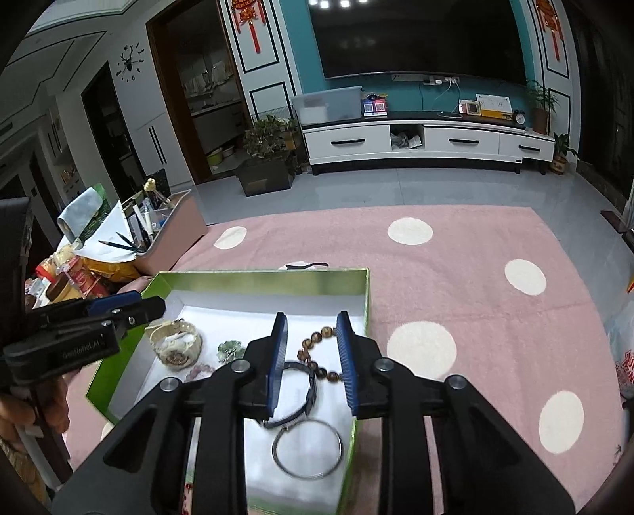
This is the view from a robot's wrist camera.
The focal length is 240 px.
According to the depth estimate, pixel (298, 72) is 1.50 m from the camera.
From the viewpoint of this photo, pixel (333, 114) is 1.47 m away.
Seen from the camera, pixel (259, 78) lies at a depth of 1.56 m.
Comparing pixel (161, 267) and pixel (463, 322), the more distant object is pixel (161, 267).
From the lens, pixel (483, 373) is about 0.17 m away.
